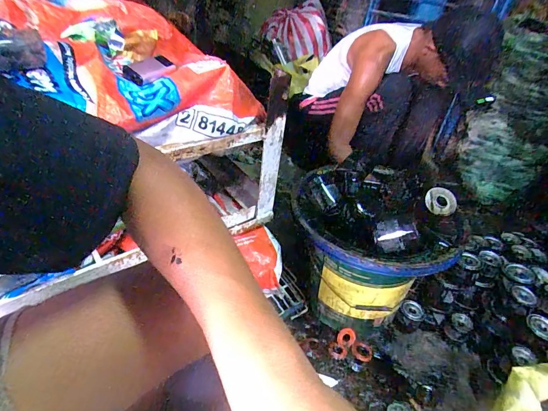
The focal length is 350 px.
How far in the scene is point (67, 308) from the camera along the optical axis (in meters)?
0.367

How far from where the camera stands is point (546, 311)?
82.7 cm

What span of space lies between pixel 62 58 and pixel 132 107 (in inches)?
4.92

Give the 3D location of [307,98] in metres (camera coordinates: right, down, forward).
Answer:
(0.135, -0.440, 1.427)

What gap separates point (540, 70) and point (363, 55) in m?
0.644

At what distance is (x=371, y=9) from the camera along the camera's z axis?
193.3 centimetres

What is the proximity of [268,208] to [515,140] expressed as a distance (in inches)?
46.40

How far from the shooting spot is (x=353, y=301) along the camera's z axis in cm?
85.3

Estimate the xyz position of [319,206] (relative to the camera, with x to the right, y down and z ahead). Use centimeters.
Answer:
(10.3, 0.1, 79.8)

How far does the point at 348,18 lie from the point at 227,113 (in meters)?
1.883

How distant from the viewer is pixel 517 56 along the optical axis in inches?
49.26

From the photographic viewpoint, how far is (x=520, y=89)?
1327 millimetres

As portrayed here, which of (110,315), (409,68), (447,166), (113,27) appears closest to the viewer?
(110,315)

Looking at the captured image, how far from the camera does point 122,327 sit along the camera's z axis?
1.187 ft

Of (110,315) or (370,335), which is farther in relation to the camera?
(370,335)

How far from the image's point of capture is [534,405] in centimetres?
58.7

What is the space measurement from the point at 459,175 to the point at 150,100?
1.510m

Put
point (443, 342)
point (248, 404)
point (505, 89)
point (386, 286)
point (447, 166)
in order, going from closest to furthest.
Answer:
point (248, 404), point (386, 286), point (443, 342), point (505, 89), point (447, 166)

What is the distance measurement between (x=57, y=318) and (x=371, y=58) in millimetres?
1117

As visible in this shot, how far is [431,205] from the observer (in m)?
0.799

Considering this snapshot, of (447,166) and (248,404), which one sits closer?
(248,404)

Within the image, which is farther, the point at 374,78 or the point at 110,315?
the point at 374,78

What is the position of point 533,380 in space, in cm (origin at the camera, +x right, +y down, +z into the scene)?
(46.3, 31.3, 64.0)
